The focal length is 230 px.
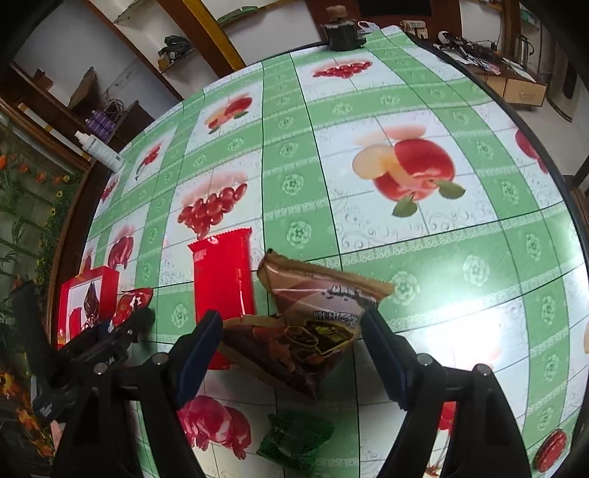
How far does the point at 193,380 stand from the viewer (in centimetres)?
7.0

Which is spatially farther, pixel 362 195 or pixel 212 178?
pixel 212 178

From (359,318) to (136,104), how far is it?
1.806 metres

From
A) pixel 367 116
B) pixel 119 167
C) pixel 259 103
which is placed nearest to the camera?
pixel 367 116

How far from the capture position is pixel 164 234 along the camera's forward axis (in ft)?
0.801

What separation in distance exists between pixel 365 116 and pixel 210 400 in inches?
12.25

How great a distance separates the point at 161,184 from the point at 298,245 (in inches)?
10.13

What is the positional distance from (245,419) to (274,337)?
0.091 metres

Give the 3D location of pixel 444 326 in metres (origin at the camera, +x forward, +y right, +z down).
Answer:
(0.117, 0.100, 0.047)

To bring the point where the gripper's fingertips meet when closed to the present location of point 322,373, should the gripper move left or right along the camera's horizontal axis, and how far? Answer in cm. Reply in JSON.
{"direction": "right", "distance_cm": 1.9}

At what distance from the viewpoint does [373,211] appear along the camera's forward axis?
16.1 centimetres

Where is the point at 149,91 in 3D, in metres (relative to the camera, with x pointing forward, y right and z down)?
(1.014, -0.965, -1.112)

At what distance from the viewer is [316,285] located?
0.379 ft

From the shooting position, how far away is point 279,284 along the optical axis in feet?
0.388

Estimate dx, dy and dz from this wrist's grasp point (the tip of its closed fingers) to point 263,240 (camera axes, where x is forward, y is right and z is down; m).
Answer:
(0.058, -0.024, -0.047)

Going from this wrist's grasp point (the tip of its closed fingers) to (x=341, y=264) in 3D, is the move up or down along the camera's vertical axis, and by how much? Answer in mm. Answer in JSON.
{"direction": "up", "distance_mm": 29}

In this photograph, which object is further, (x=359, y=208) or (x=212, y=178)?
(x=212, y=178)

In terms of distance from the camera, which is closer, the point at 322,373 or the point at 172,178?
the point at 322,373

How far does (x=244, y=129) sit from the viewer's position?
258mm

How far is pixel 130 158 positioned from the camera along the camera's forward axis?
1.409 ft

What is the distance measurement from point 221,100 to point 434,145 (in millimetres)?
359

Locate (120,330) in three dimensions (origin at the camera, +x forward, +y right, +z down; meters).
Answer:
(0.155, -0.156, 0.071)

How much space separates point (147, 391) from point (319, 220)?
15.8 cm

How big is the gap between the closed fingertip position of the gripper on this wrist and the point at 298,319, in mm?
14

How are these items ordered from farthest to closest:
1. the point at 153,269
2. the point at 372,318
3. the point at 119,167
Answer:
the point at 119,167 → the point at 153,269 → the point at 372,318

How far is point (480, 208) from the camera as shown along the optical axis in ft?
0.419

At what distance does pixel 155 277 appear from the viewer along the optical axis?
0.744ft
